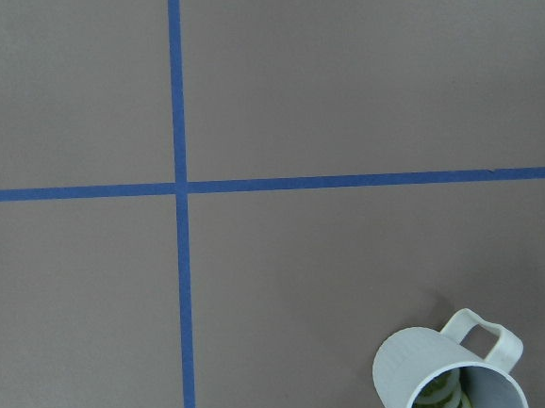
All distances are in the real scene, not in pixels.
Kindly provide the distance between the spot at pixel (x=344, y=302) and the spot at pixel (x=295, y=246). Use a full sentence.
The segment joining the spot at pixel (x=344, y=302) and the spot at pixel (x=295, y=246) has a length of 64 mm.
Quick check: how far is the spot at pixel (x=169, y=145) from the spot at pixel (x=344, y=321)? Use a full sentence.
A straight line from the spot at pixel (x=169, y=145) to the spot at pixel (x=344, y=321) would be 211 mm long.
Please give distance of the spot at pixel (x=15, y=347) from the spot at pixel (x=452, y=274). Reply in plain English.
Straight-line distance, the spot at pixel (x=15, y=347) to the spot at pixel (x=452, y=274): 376 mm.
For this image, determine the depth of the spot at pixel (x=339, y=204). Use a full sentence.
The z-distance from the camera to the spot at pixel (x=339, y=204) is 374 mm.
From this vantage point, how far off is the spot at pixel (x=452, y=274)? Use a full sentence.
The image puts the spot at pixel (x=452, y=274) at a depth of 376 mm.
